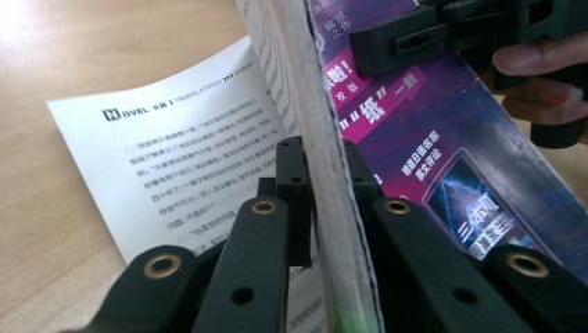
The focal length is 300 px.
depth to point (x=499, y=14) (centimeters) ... 13
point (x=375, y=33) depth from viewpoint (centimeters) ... 15
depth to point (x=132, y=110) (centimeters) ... 15
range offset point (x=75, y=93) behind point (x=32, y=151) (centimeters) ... 2
